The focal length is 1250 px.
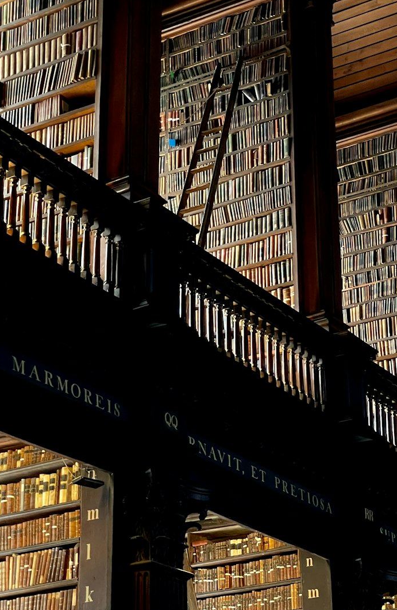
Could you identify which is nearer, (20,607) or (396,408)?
(20,607)

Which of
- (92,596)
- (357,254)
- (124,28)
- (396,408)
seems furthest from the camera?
(357,254)

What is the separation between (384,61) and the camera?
9537mm

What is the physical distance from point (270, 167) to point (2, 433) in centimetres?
329

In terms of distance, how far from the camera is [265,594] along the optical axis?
693 cm

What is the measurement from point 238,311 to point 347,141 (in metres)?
3.63

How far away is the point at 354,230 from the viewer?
366 inches

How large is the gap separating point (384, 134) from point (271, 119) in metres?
1.90

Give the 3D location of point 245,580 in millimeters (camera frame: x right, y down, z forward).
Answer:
(265, 1551, 7016)

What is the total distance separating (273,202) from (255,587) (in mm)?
2307

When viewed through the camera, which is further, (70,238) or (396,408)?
(396,408)

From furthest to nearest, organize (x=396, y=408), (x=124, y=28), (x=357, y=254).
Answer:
(x=357, y=254) → (x=396, y=408) → (x=124, y=28)

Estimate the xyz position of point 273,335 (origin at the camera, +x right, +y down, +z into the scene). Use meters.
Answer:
(0.39, 0.16, 6.51)

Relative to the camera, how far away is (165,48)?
8593mm

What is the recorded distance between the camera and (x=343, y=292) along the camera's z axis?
366 inches

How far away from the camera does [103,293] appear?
5.22 metres

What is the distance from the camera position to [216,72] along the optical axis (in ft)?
26.3

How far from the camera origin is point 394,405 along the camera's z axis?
748 centimetres

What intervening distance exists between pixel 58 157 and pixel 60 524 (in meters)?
1.67

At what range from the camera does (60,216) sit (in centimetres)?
594

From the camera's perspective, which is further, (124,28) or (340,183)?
(340,183)

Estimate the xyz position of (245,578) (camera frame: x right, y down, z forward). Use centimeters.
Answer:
(27, 154, 702)

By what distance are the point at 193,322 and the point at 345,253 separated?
3697 mm
